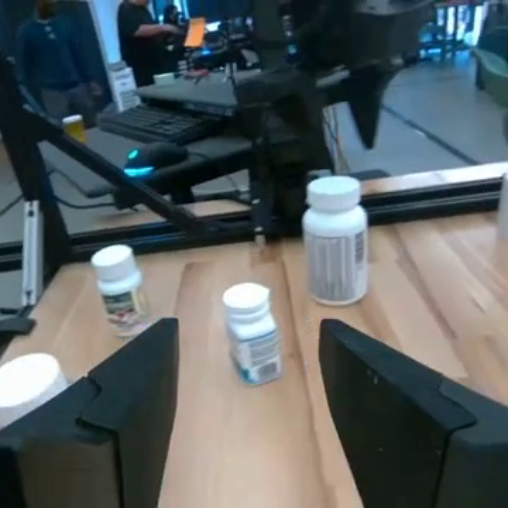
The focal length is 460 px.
Q: Starting at the middle of the photo, does the path to the white cap at [335, 191] head towards or away from the left border?
A: towards B: away from
A: B
Q: If someone blew on the white cap at [335, 191] from the side facing the middle of the photo, which way would it drift in the image, left or right?
A: right B: left
A: A
Q: If someone looks at a mirrored copy of this photo, which side, right or left, should they search for the white bottle at [335, 219]?
A: left B: right
A: A
